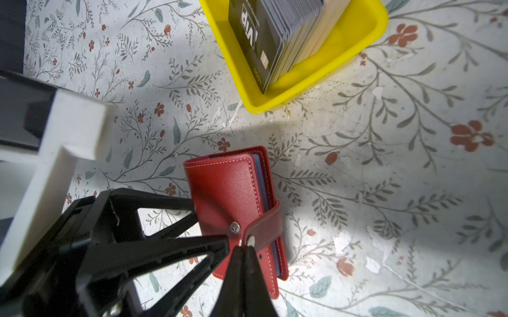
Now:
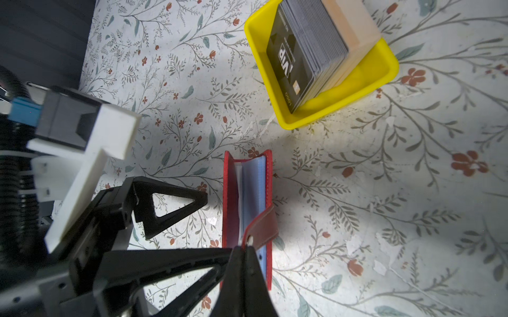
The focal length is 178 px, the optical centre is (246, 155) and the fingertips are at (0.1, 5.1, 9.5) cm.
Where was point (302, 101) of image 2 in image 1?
[272, 76]
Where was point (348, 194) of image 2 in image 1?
[333, 184]
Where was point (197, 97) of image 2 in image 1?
[155, 84]
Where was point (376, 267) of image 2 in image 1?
[368, 265]
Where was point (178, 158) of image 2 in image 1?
[141, 158]
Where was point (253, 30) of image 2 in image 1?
out of view
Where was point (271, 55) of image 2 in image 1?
[234, 23]
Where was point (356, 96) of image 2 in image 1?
[336, 63]
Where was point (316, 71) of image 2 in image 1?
[284, 35]
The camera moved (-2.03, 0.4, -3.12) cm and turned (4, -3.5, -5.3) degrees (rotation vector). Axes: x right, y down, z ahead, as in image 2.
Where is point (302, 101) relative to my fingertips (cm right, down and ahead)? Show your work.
In image 1: (272, 76)
Lens distortion: small
Without the rotation = (272, 76) rotated by (-4, 3.5, 5.3) degrees = (289, 93)
Parallax in x = 289 - 302 = -13 px
Pixels from centre = 289 - 246 = 43 px
Depth = (focal length × move right - pixels from centre × move ahead) / parallax = (178 × (-2.03) - 43 × (-3.12)) / (-13) = (-361.34 - (-134.16)) / (-13) = -227.18 / (-13) = 17.5 cm
Right of the camera ≈ 5.5 cm
Down from the camera ≈ -5.0 cm
From the fingertips = (right, down, depth) - fingertips = (5.5, -5.0, 17.5) - (0.1, 5.1, 9.5) = (5.4, -10.1, 8.0) cm
Between the fingers? no
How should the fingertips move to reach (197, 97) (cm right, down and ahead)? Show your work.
In image 1: (155, 84)
Lens distortion: small
Without the rotation = (155, 84) rotated by (-4, 3.5, 5.3) degrees = (176, 93)
Parallax in x = 176 - 197 = -21 px
Pixels from centre = 176 - 246 = -70 px
Depth = (focal length × move right - pixels from centre × move ahead) / parallax = (178 × (-2.03) - (-70) × (-3.12)) / (-21) = (-361.34 - 218.4) / (-21) = -579.74 / (-21) = 27.6 cm
Right of the camera ≈ -7.5 cm
Down from the camera ≈ -8.4 cm
From the fingertips = (right, down, depth) - fingertips = (-7.5, -8.4, 27.6) - (0.1, 5.1, 9.5) = (-7.6, -13.5, 18.1) cm
Between the fingers? no
